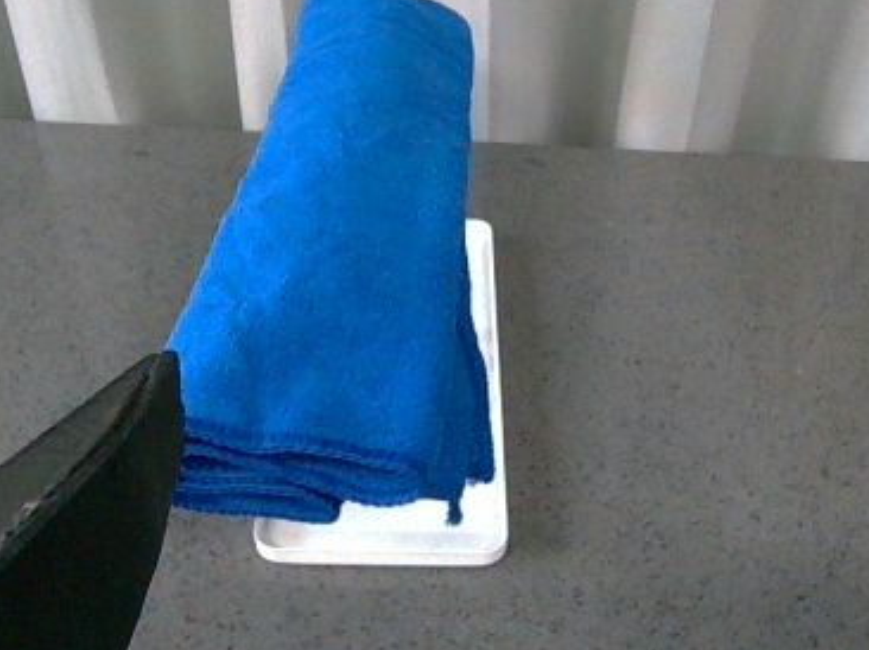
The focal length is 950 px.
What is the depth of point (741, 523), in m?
0.42
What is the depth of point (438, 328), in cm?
32.7
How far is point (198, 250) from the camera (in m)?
0.58
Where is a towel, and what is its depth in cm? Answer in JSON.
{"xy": [343, 264], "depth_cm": 33.8}
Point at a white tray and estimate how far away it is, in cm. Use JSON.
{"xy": [392, 525], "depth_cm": 41.0}
